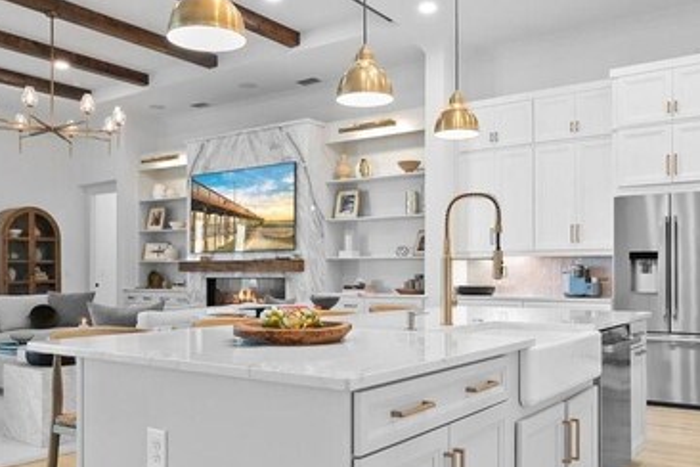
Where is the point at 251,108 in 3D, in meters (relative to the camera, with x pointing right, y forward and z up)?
(-1.30, 9.08, 1.62)

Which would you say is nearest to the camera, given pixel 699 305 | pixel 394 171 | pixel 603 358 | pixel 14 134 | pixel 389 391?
pixel 389 391

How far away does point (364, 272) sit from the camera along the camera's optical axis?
7.98 meters

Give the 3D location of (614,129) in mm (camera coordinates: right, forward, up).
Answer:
(2199, 5880, 855)

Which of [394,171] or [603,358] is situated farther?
[394,171]

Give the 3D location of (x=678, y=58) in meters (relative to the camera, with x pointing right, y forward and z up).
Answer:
(2.61, 5.71, 1.38)

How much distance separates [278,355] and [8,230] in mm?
8543

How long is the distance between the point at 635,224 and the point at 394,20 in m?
2.74

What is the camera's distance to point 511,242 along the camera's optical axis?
656 cm

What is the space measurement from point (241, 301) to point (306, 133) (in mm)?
2005

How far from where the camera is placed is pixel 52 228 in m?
9.84

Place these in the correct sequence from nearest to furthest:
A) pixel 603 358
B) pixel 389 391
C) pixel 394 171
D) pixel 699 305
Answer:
pixel 389 391
pixel 603 358
pixel 699 305
pixel 394 171

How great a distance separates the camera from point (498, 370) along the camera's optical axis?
221 cm

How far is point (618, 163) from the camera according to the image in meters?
5.85

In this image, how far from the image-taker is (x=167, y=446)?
6.09 ft

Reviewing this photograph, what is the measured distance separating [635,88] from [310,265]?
3737mm

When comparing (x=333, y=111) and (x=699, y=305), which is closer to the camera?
(x=699, y=305)

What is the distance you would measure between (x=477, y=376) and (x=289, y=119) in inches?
275

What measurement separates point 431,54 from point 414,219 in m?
1.70

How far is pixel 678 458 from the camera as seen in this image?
4060 millimetres

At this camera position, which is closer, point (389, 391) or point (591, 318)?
point (389, 391)

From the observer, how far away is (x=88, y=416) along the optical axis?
2087 mm

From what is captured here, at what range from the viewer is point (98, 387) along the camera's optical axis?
207 centimetres
